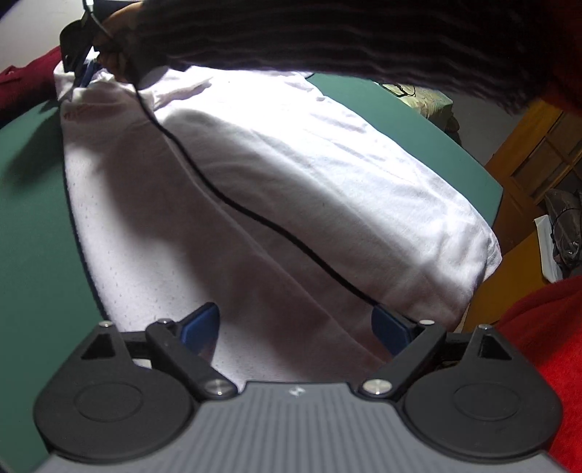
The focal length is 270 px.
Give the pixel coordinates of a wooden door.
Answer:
[538,153]

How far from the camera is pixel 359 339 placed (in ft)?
0.577

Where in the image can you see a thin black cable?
(233, 204)

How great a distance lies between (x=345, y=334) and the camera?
0.175 metres

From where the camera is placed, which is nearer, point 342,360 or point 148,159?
point 342,360

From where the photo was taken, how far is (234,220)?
0.670 ft

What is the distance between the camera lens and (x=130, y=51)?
0.172 m

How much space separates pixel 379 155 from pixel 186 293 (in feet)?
0.826

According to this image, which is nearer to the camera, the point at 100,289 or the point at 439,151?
the point at 100,289

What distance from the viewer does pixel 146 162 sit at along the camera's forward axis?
21.4 centimetres

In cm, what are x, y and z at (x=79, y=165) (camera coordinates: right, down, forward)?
(-21.0, -7.6, 19.0)

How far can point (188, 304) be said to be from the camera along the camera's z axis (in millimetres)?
161

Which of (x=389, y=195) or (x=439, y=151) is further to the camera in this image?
(x=439, y=151)

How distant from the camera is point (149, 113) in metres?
0.246

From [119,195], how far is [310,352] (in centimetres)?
19.2

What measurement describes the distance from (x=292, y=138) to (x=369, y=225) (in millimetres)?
125

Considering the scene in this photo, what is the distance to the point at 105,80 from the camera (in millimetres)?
256

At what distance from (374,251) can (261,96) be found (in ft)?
0.815

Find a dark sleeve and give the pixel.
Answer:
[327, 36]

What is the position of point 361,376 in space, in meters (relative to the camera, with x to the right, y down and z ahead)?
(0.041, 0.086, 0.160)

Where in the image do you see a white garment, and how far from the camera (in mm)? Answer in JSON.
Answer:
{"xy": [276, 175], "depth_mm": 242}
